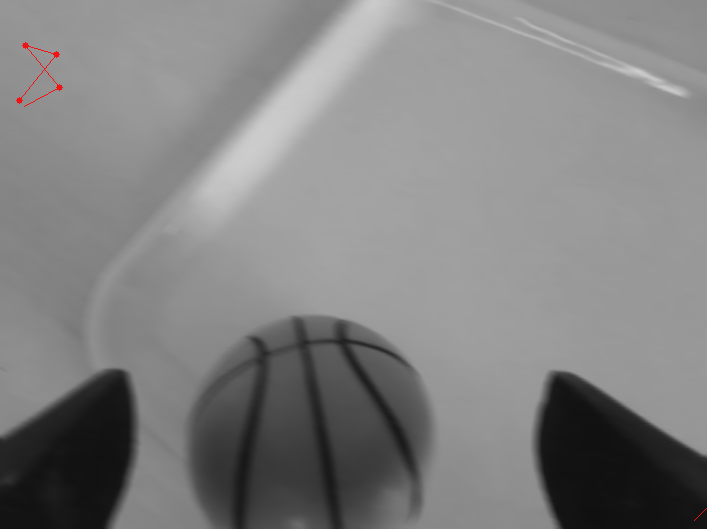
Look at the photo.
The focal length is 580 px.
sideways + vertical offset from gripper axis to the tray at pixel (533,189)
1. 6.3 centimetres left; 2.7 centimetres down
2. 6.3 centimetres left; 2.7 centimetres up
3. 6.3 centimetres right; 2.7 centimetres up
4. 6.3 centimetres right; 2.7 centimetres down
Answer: 3.
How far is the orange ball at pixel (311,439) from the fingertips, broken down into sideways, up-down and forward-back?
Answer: 0.6 centimetres left; 0.2 centimetres down; 0.6 centimetres back
